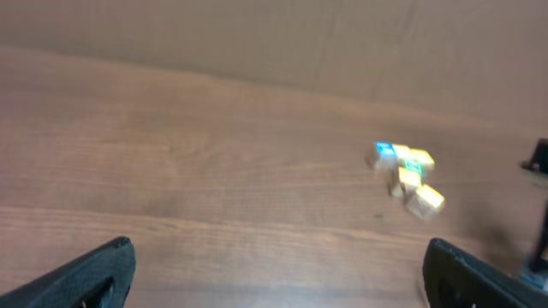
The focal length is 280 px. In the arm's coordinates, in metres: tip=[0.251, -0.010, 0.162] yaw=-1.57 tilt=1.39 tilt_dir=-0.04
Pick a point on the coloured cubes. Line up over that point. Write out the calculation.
Coloured cubes: at (407, 174)
Going straight down, the gripper lands: below the picture
Error right in the picture ≈ 0.217 m
Error up in the picture ≈ 0.240 m
Picture right, in the arm's axes = (cos(yaw), sin(yaw)) = (cos(-1.57), sin(-1.57)) = (0.001, -1.000)
Picture up, in the arm's axes = (-sin(yaw), cos(yaw)) = (1.000, 0.001)
Move = error right × picture right + error up × picture up = 0.217 × (0.001, -1.000) + 0.240 × (1.000, 0.001) = (0.240, -0.217) m
Goal = tip + move = (0.251, -0.010) + (0.240, -0.217) = (0.491, -0.227) m
Length of the move = √(0.240² + (-0.217)²) = 0.324 m
Lined up to begin with (within 0.02 m)? 0.324 ≥ 0.02, so no
